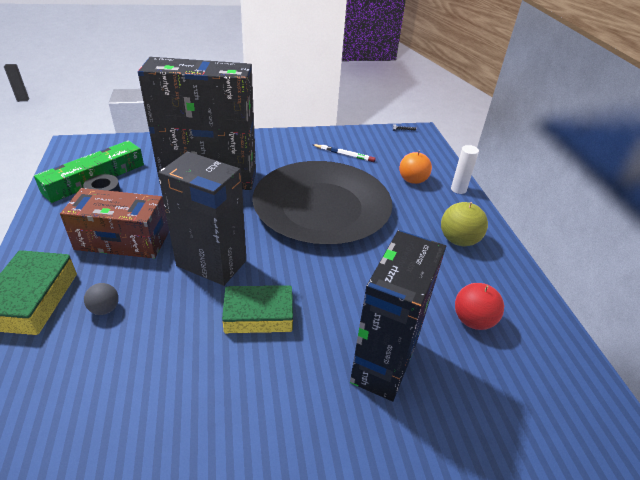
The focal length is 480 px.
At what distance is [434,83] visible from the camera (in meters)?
3.647

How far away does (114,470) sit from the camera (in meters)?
0.500

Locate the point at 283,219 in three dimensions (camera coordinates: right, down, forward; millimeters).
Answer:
(-62, -35, 818)

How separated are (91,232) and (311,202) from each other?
0.363m

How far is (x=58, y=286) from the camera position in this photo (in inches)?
25.89

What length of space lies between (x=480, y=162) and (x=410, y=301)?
85.3 centimetres

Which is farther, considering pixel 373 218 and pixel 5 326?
pixel 373 218

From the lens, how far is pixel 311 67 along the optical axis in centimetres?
252.9

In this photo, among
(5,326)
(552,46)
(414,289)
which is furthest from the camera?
(552,46)

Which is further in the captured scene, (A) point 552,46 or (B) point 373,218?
(A) point 552,46

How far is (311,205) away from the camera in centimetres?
85.9

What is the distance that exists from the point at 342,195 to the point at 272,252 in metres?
0.198

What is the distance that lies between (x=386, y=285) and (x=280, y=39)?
221.1 centimetres

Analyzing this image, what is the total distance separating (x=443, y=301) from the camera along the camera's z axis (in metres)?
0.706

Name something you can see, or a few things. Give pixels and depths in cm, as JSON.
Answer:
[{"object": "box", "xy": [205, 216], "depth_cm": 62.9}, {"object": "pencil", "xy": [346, 153], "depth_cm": 99.6}]

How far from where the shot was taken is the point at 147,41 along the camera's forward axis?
3982 millimetres

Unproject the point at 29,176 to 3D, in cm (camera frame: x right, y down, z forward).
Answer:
(-148.8, -32.5, 245.4)

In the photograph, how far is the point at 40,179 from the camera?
0.816 m
